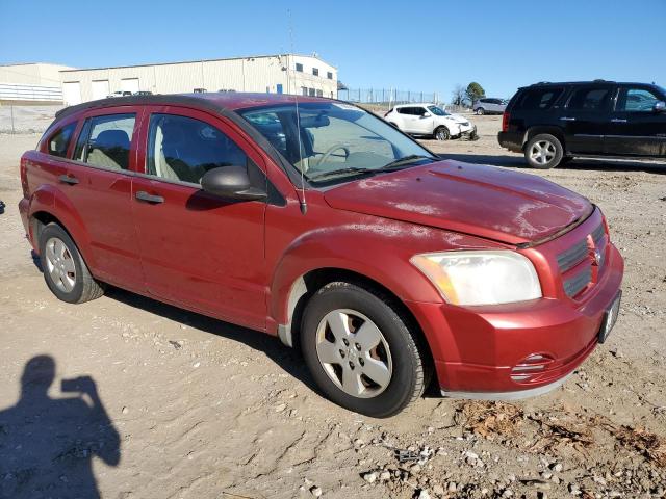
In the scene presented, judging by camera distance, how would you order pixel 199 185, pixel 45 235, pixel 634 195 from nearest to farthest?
pixel 199 185 → pixel 45 235 → pixel 634 195

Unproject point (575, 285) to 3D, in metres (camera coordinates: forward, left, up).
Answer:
(2.73, -1.22, -0.18)

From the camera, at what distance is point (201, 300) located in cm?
360

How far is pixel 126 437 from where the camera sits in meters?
2.90

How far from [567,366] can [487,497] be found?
744mm

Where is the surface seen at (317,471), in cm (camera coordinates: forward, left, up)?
(260, 7, -106)

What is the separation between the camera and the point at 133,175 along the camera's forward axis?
3824 mm

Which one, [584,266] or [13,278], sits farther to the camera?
[13,278]

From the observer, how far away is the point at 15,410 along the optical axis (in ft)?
10.5

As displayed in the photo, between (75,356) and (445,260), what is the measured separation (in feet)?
9.04

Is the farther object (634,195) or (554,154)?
(554,154)

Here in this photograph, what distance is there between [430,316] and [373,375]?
53 cm

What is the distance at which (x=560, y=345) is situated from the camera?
8.32 ft

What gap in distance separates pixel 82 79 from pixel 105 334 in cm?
7239

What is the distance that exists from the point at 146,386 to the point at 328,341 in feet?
4.13

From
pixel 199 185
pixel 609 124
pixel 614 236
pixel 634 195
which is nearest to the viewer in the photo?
pixel 199 185

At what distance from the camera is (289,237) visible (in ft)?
9.95

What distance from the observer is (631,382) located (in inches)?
128

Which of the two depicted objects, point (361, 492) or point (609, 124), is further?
point (609, 124)

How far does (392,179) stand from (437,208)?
546 millimetres

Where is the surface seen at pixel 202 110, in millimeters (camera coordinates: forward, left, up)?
(3529, 845, 899)

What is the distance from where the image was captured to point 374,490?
8.07 feet

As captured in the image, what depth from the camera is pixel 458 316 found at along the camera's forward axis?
2.51 metres
